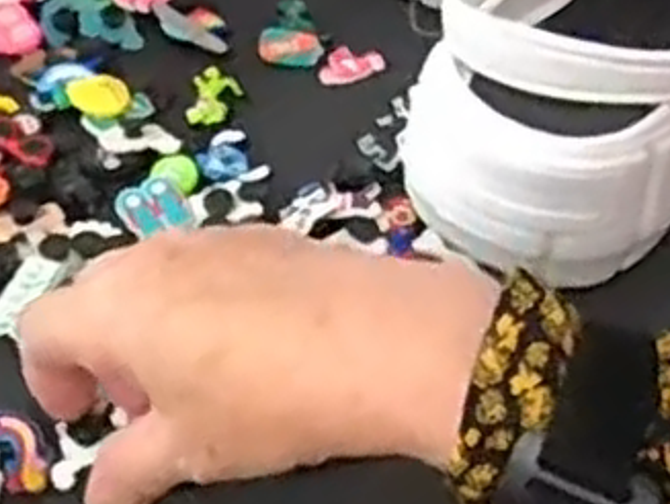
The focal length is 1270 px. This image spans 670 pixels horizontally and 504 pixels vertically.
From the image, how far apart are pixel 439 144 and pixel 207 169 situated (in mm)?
99

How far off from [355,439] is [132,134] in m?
0.22

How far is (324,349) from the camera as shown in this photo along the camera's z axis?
317 mm

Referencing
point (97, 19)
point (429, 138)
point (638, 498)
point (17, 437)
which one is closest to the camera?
point (638, 498)

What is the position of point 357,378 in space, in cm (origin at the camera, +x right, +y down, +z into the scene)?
(0.5, 3.1, 31.4)

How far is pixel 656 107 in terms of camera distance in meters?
0.41

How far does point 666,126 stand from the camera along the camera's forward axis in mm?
419

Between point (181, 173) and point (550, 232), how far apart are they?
5.74 inches

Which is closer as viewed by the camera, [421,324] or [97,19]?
[421,324]

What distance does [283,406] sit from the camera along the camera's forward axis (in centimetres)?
31.7

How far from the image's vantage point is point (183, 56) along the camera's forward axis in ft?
1.80

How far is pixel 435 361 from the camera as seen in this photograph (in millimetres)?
313

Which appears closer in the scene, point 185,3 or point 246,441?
point 246,441

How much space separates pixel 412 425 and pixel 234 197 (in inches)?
7.41

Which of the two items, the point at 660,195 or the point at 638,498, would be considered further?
the point at 660,195

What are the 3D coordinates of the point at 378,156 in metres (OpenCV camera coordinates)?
(0.017, -0.039, 0.513)

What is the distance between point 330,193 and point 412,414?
0.588 feet

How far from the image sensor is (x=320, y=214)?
1.546 feet

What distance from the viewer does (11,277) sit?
17.40 inches

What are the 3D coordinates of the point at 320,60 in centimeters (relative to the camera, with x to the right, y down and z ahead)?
(-0.6, -8.5, 55.5)

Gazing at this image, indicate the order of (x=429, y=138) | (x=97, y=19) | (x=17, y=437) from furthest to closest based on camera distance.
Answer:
(x=97, y=19)
(x=429, y=138)
(x=17, y=437)

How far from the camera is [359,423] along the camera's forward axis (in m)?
0.32

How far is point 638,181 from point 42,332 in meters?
0.20
